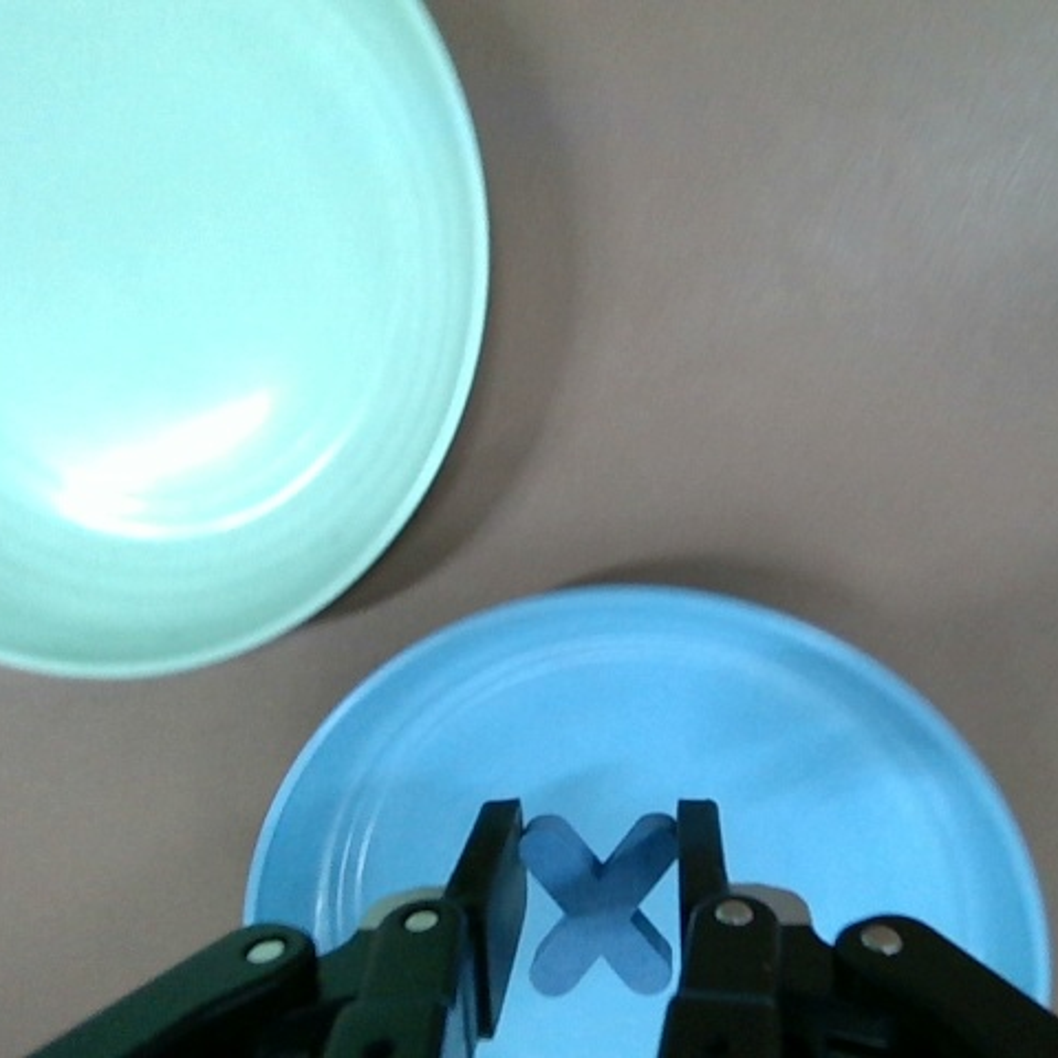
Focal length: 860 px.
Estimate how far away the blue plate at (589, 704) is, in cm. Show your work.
Real size ~ 17.1 cm
Edge pixels: (300, 755), (1004, 804)
Size in pixels = sqrt((1004 - 300)**2 + (804 - 755)**2) = 706 px
Depth = focal length * real size / size in pixels = 860 * 17.1 / 706 = 20.8 cm
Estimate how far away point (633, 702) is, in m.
0.22
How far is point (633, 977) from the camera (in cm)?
15.3
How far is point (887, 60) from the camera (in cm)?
20.3
